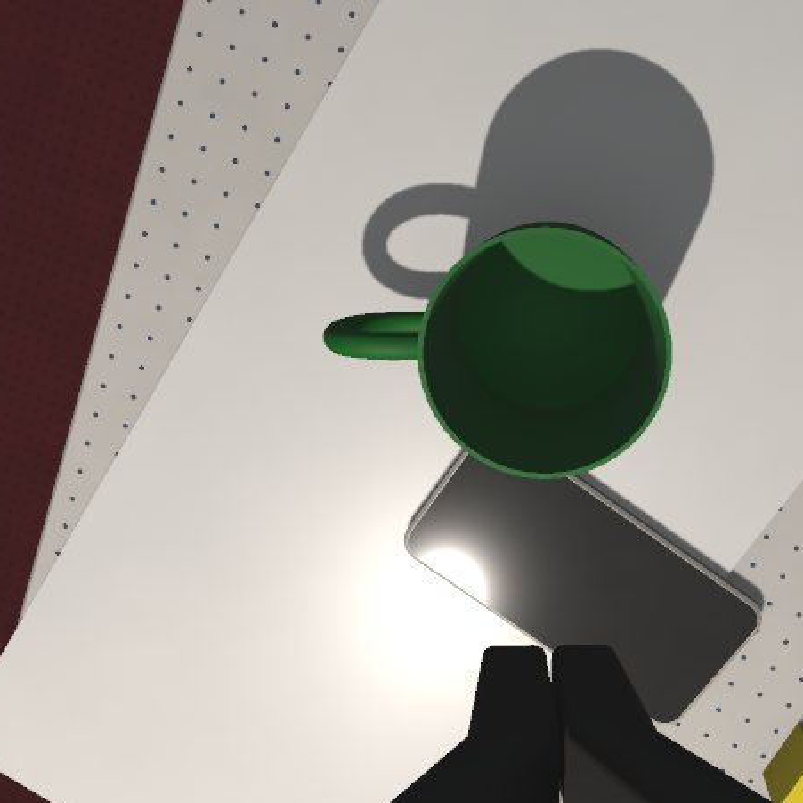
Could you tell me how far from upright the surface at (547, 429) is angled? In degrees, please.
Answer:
2 degrees
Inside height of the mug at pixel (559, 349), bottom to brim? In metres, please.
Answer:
0.090 metres
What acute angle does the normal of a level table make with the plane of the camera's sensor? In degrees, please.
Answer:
74 degrees
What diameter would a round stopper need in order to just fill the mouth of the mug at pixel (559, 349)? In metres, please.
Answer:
0.081 metres
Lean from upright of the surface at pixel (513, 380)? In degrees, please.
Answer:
90 degrees
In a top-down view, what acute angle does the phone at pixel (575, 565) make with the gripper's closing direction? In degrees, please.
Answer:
35 degrees
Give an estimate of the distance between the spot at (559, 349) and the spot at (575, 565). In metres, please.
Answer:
0.095 metres
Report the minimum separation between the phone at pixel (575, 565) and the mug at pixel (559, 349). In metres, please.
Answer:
0.009 metres
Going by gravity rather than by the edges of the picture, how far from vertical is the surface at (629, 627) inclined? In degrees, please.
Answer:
90 degrees
